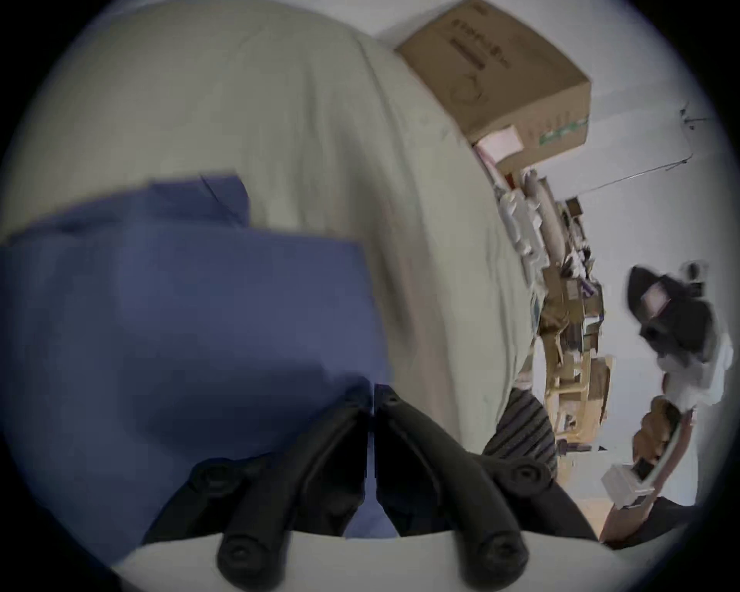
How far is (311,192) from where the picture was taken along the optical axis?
0.396 feet

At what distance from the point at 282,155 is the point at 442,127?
42.3 cm

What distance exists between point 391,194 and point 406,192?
2.4 cm

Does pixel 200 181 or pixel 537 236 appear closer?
pixel 200 181

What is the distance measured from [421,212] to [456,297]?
0.299 ft

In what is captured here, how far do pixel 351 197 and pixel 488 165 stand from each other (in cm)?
66.1

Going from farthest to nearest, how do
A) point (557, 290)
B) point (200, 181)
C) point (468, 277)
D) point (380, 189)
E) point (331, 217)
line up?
1. point (557, 290)
2. point (468, 277)
3. point (380, 189)
4. point (331, 217)
5. point (200, 181)

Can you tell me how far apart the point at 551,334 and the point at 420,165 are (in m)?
1.39

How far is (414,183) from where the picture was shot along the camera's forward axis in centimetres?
19.9

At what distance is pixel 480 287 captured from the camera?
0.866 feet

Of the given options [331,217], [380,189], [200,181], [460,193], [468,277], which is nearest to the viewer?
[200,181]

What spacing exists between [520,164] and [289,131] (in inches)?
41.67

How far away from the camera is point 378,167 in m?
0.17

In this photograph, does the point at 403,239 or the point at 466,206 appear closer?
the point at 403,239

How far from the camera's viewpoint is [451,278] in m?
0.21

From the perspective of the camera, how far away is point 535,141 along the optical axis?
52.4 cm

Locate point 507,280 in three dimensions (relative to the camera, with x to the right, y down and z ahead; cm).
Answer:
(26.2, -3.2, 36.8)

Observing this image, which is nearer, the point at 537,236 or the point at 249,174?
the point at 249,174

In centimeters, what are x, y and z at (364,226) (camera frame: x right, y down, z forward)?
(-0.4, -4.8, 14.5)

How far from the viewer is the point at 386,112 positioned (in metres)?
0.21

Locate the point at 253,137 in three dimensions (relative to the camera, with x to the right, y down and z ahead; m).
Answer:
(-0.073, -0.099, 0.100)

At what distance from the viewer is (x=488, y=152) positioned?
587 millimetres

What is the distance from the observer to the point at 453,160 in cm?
32.0
